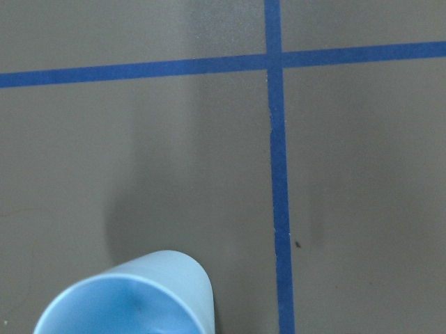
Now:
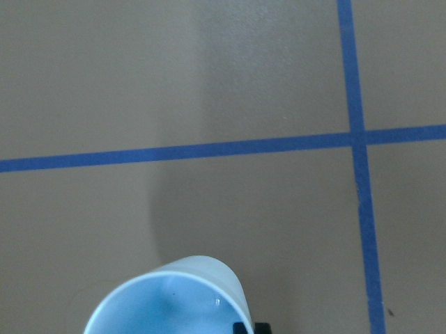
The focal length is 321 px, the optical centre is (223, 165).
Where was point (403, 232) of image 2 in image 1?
[315, 161]
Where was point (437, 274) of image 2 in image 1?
[346, 205]
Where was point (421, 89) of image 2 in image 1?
[342, 10]
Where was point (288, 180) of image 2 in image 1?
[198, 104]
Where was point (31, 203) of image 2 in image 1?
out of view
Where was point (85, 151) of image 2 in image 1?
out of view
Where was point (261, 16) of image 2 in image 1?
out of view
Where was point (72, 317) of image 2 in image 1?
out of view
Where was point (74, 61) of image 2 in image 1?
out of view
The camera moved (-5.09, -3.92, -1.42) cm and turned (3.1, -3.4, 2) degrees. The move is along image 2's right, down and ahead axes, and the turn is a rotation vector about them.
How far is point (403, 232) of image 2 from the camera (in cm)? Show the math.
In image 1: (315, 161)
Lens distortion: small
With the camera's turn undone = (315, 161) rotated by (-3.1, 3.4, -2) degrees = (336, 175)
Parallax in x = 336 - 403 = -67 px
Pixels from centre = 336 - 223 = 113 px
Depth = (focal length * move right - pixels from centre * move ahead) / parallax = (321 * (-5.09) - 113 * (-1.42)) / (-67) = (-1633.89 - (-160.46)) / (-67) = -1473.43 / (-67) = 22.0 cm
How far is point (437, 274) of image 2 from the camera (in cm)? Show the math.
In image 1: (346, 205)
Lens distortion: small
With the camera's turn undone = (346, 205) rotated by (-3.1, 3.4, -2) degrees = (371, 219)
Parallax in x = 371 - 437 = -66 px
Pixels from centre = 371 - 223 = 148 px
Depth = (focal length * move right - pixels from centre * move ahead) / parallax = (321 * (-5.09) - 148 * (-1.42)) / (-66) = (-1633.89 - (-210.16)) / (-66) = -1423.73 / (-66) = 21.6 cm
